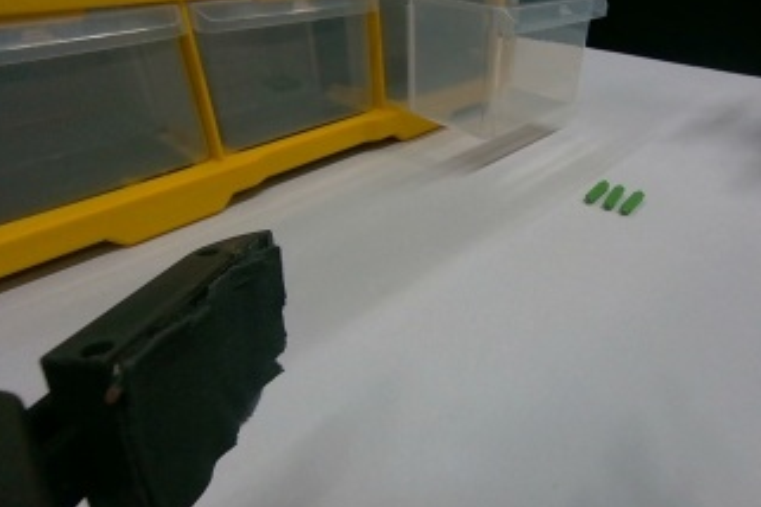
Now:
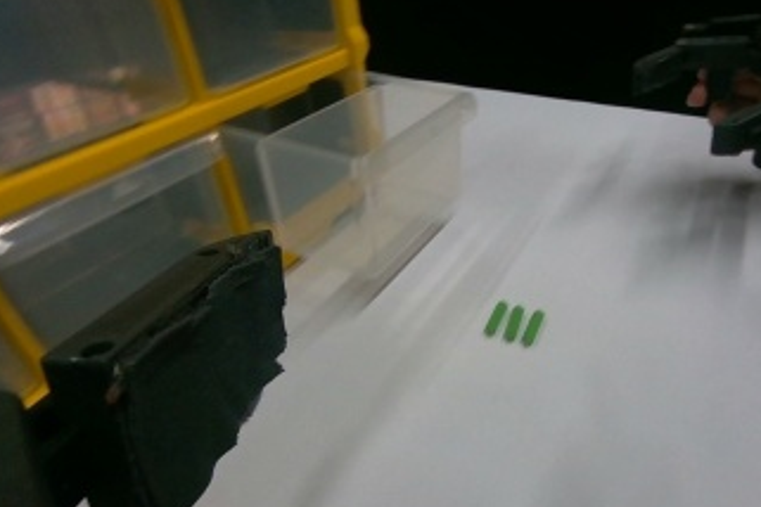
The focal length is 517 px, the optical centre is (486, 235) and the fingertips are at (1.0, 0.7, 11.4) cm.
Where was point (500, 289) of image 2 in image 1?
[604, 175]
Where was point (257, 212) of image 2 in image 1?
[396, 87]
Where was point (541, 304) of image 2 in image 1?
[642, 188]
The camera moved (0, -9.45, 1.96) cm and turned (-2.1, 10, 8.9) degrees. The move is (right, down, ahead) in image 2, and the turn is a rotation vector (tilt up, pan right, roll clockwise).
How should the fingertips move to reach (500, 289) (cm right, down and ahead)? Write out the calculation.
In image 1: (604, 175)
Lens distortion: small
Corrected for the turn = (604, 175) rotated by (2.1, -10, -8.9) degrees = (501, 147)
Shift in y = 147 - 289 = -142 px
Pixels from centre = 147 - 235 = -88 px
Depth = (focal length * move down - pixels from centre * move ahead) / shift = (517 * (-9.45) - (-88) * 1.96) / (-142) = (-4885.65 - (-172.48)) / (-142) = -4713.17 / (-142) = 33.2 cm
Right of the camera = (x - centre x) * depth / focal length = (500 - 486) * 33.2 / 517 = 0.9 cm
Down from the camera = (y - centre y) * depth / focal length = (289 - 235) * 33.2 / 517 = 3.5 cm
Offset = (right, down, depth) - fingertips = (0.9, 3.5, 33.2) - (1.0, 0.7, 11.4) = (-0.1, 2.8, 21.8) cm
Would closing now pinch that exact spot? no
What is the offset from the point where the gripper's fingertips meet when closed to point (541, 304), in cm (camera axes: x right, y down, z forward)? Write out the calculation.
In image 1: (642, 188)
Lens distortion: small
Corrected for the turn = (642, 188) rotated by (2.1, -10, -8.9) degrees = (538, 155)
Shift in y = 155 - 304 = -149 px
Pixels from centre = 155 - 235 = -80 px
Depth = (focal length * move down - pixels from centre * move ahead) / shift = (517 * (-9.45) - (-80) * 1.96) / (-149) = (-4885.65 - (-156.8)) / (-149) = -4728.85 / (-149) = 31.7 cm
Right of the camera = (x - centre x) * depth / focal length = (541 - 486) * 31.7 / 517 = 3.4 cm
Down from the camera = (y - centre y) * depth / focal length = (304 - 235) * 31.7 / 517 = 4.2 cm
Offset = (right, down, depth) - fingertips = (3.4, 4.2, 31.7) - (1.0, 0.7, 11.4) = (2.4, 3.5, 20.3) cm
Would closing now pinch that exact spot? no
